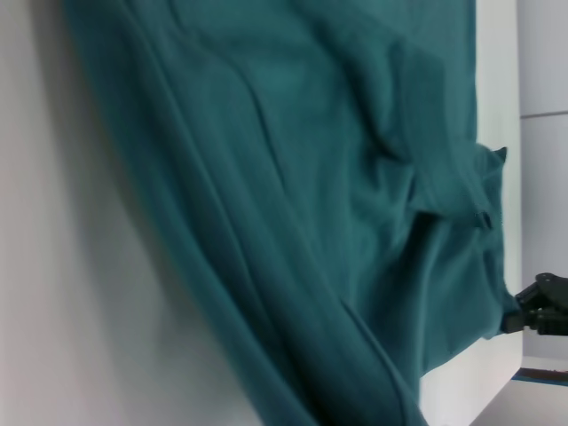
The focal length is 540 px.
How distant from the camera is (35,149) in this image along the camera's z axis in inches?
5.96

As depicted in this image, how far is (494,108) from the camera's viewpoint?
2.236 ft

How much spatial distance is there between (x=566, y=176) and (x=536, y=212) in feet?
0.232

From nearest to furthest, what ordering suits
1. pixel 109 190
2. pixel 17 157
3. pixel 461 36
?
pixel 17 157 < pixel 109 190 < pixel 461 36

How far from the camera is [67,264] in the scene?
156 mm

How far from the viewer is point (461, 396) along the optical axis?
497 millimetres

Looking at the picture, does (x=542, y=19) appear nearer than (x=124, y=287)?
No

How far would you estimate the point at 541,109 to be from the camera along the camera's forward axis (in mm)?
867

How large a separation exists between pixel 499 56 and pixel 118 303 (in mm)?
690

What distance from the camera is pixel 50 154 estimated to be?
0.155 meters

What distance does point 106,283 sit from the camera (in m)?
0.167

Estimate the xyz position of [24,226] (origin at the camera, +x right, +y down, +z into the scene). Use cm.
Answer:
(-6.9, 0.3, 14.8)

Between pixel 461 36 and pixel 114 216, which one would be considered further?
pixel 461 36

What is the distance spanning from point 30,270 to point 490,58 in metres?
0.653

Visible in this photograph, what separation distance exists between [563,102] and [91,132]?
86.2 cm

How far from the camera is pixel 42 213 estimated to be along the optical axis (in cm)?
15.2

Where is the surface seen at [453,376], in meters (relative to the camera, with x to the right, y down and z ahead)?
(0.153, 0.140, 0.477)

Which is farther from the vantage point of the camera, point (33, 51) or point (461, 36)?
point (461, 36)

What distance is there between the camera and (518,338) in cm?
76.9

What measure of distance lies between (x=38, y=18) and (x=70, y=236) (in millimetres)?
62

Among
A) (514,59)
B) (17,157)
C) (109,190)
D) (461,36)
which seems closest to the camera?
(17,157)

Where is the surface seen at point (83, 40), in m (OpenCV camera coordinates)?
(-0.058, -0.052, 0.162)

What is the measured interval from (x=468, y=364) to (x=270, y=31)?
0.404m
